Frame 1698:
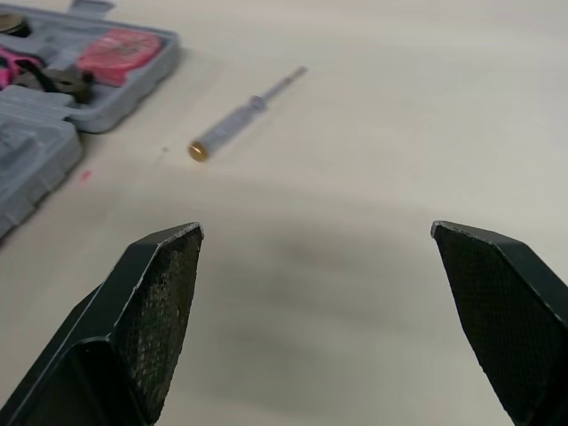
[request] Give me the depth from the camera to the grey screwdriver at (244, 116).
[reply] 248 mm
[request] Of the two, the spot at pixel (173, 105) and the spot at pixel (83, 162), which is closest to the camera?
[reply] the spot at pixel (83, 162)
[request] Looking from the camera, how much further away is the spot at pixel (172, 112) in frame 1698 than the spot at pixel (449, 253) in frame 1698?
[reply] 156 mm
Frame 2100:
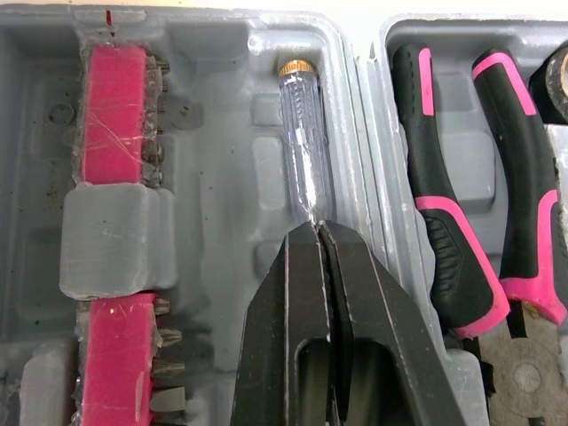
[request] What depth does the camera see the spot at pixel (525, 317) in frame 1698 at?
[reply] 63 mm
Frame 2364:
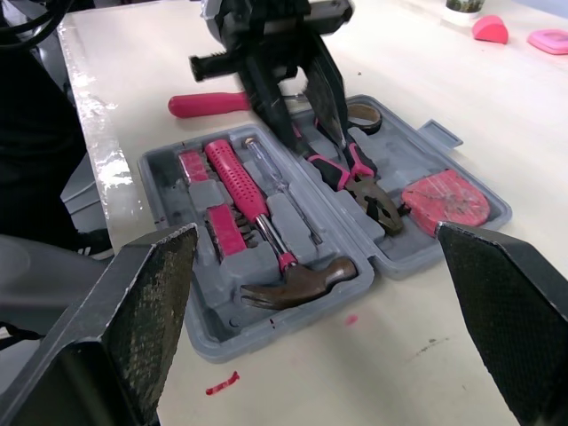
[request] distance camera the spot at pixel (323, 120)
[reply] 264 mm
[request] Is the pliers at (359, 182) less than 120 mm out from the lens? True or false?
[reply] false
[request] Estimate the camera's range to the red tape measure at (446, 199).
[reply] 265 mm
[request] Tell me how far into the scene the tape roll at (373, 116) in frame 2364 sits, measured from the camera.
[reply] 348 mm
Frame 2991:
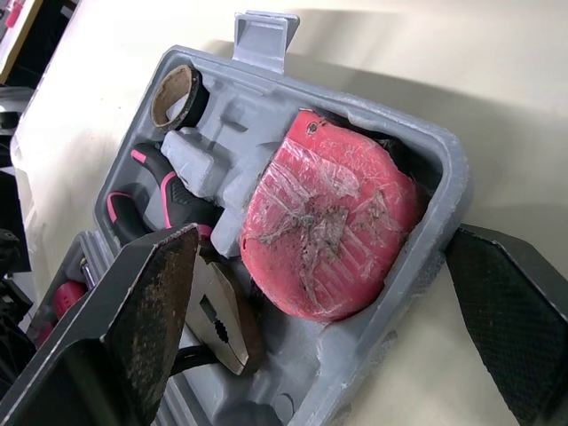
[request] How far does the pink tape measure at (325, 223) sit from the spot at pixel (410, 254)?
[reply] 28 mm
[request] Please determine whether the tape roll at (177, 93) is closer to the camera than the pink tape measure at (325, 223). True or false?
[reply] false
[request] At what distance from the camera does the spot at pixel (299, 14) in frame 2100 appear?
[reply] 110 mm
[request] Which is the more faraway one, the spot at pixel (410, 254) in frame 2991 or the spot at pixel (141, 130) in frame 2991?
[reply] the spot at pixel (141, 130) in frame 2991
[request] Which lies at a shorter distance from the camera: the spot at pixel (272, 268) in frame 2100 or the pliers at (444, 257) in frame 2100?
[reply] the spot at pixel (272, 268) in frame 2100
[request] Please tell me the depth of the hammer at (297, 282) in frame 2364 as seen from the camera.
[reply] 219 mm
